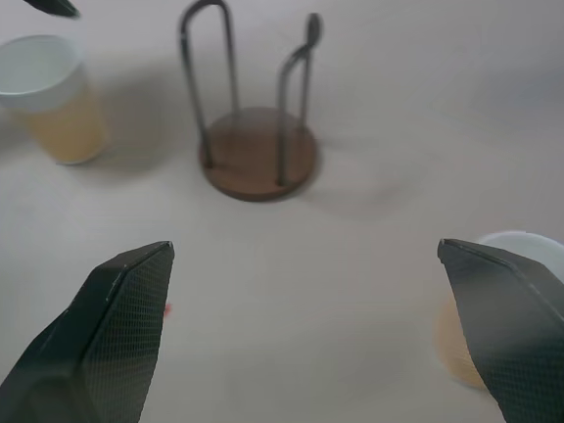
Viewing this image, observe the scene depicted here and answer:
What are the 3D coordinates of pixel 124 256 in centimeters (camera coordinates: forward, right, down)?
(8.5, -3.5, 1.0)

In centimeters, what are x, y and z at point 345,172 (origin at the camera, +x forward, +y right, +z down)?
(34.2, 5.5, -3.4)

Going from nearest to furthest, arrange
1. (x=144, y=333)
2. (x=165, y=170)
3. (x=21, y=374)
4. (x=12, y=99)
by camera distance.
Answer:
(x=21, y=374) < (x=144, y=333) < (x=12, y=99) < (x=165, y=170)

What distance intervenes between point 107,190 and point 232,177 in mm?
110

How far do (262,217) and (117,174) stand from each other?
5.43 inches

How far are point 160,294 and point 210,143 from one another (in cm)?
27.2

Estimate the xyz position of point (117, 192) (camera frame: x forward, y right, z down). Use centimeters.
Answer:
(32.8, -14.1, -1.6)

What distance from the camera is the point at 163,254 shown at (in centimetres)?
9.5

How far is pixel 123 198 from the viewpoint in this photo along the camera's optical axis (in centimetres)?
32.4

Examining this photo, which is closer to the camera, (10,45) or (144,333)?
(144,333)

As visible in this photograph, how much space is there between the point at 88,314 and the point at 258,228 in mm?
246

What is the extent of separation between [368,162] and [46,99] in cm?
26.5

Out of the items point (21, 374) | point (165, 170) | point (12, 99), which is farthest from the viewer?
point (165, 170)

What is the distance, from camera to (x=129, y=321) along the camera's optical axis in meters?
0.072

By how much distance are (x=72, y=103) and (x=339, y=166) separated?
225 mm

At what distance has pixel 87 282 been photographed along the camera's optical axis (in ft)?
0.233

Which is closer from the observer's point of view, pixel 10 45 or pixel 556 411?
pixel 556 411

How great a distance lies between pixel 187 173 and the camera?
1.110 feet

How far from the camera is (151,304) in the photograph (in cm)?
8.5

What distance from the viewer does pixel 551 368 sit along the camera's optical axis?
6.4cm

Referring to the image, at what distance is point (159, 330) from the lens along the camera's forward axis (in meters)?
0.090

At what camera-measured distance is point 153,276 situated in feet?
0.287

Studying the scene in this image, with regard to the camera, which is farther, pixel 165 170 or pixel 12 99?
pixel 165 170
